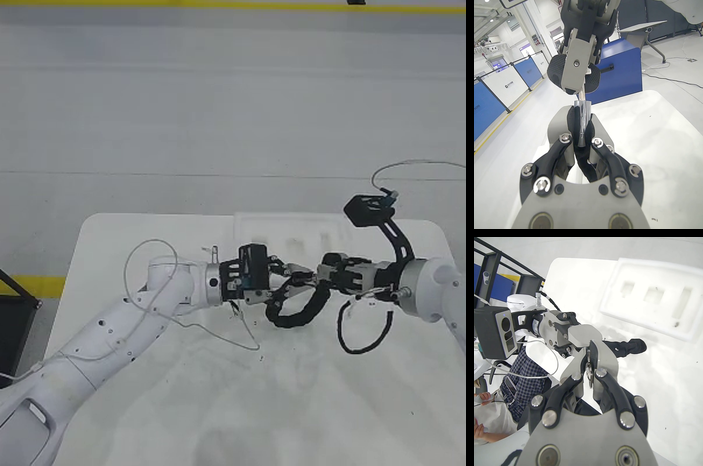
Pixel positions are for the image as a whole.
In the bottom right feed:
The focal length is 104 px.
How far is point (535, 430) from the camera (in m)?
0.051
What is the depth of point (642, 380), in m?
0.365
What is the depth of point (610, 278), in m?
0.415
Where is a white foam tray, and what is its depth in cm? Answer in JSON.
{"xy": [658, 302], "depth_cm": 32.3}
